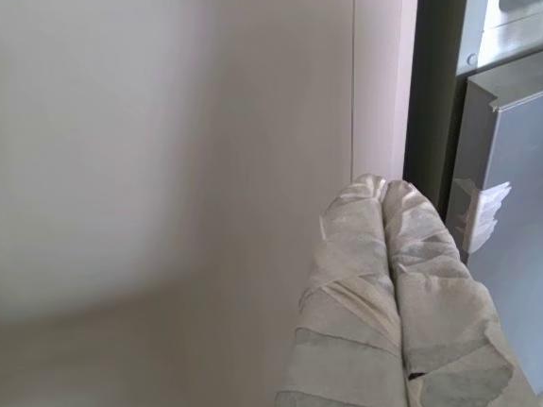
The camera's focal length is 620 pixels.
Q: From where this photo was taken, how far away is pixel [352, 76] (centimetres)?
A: Roughly 53.0 centimetres from the viewpoint.
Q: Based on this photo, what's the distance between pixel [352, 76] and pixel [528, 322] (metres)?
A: ~0.531 metres
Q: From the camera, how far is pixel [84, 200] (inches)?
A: The depth is 18.3 inches.
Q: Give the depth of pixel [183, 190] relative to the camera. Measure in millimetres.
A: I'd estimate 508 millimetres.
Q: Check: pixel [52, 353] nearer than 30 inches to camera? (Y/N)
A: Y
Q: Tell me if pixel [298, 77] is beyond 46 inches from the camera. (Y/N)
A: N
